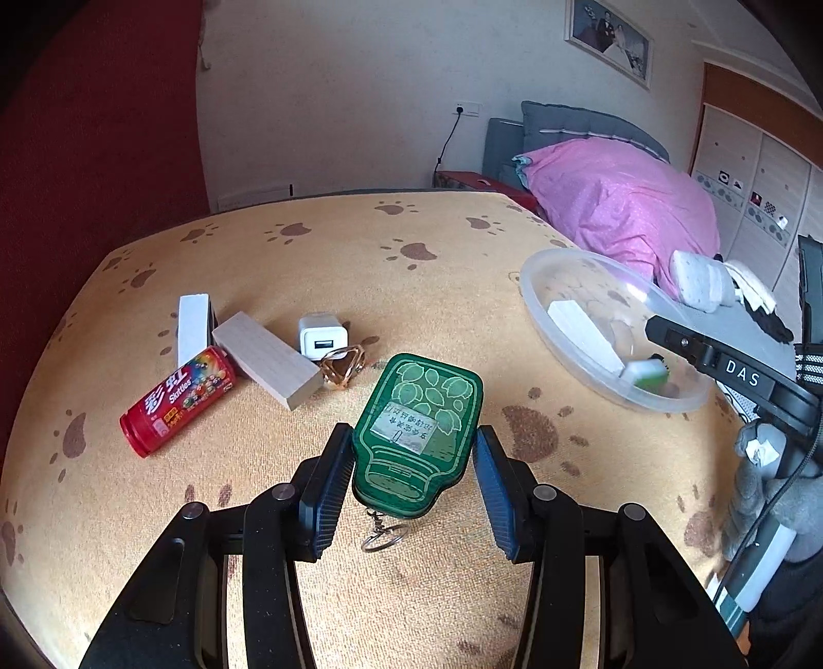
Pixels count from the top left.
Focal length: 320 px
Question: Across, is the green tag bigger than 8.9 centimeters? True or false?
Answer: False

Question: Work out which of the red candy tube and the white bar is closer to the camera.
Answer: The red candy tube

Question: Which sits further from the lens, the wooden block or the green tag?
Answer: The wooden block

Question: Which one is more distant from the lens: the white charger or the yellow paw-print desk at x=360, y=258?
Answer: The yellow paw-print desk

